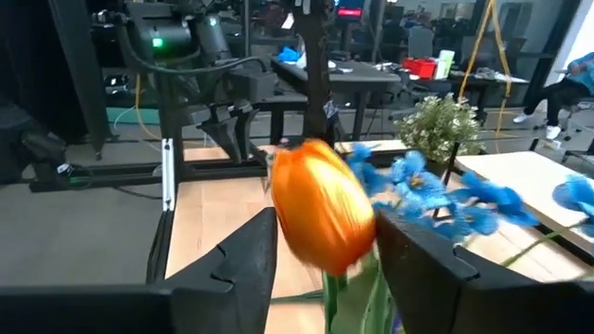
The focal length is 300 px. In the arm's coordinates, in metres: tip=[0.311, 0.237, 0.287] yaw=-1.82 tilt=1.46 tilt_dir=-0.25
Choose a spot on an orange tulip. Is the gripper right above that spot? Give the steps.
Orange tulip: pixel (322, 204)
Going straight down, the gripper lands at: (331, 217)
Offset right in the image ≈ -0.005 m
Offset up in the image ≈ -0.006 m (measured parallel to the ground, though from here the point appears above the landing spot)
Image right, in the arm's axes = (cos(yaw), sin(yaw)) = (cos(-1.82), sin(-1.82)) = (-0.247, -0.969)
Image up, in the arm's axes = (-sin(yaw), cos(yaw)) = (0.969, -0.247)
Move = offset right × image right + offset up × image up = -0.005 × (-0.247, -0.969) + (-0.006) × (0.969, -0.247) = (-0.005, 0.006) m
New position = tip + move = (0.311, 0.237) + (-0.005, 0.006) = (0.306, 0.243) m
Length of the move = √((-0.005)² + 0.006²) = 0.008 m
Lined up (within 0.02 m)? 0.008 < 0.02, so yes
